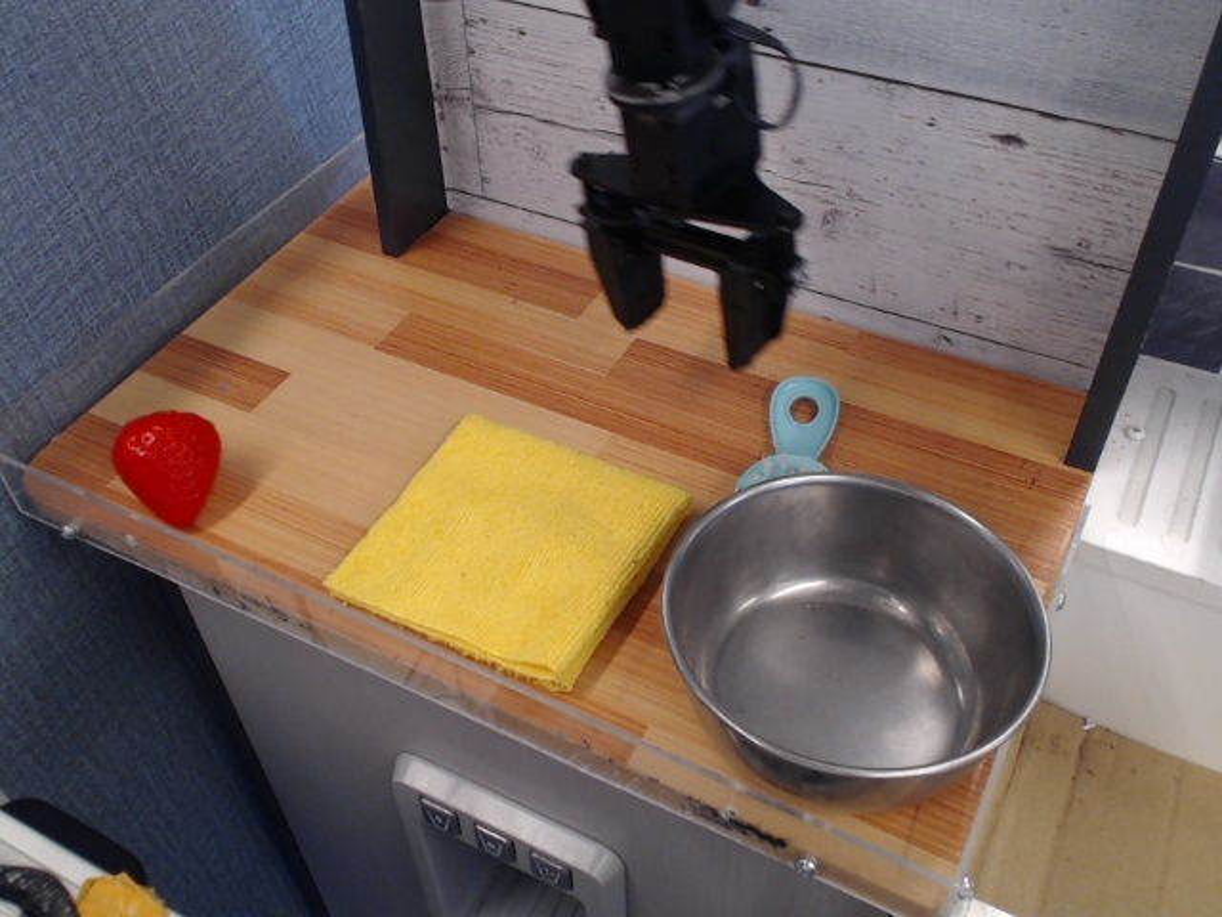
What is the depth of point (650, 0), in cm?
36.2
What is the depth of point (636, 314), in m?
0.475
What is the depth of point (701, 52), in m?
0.381
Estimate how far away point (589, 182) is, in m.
0.449
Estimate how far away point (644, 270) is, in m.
0.468
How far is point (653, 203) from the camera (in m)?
0.415
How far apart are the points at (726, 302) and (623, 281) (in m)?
0.055
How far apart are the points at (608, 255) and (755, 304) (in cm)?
6.8
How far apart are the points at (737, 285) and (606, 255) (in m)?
0.063
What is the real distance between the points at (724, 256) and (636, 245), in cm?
4.9
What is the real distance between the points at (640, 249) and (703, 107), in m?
0.084
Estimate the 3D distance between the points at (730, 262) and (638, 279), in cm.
6.6
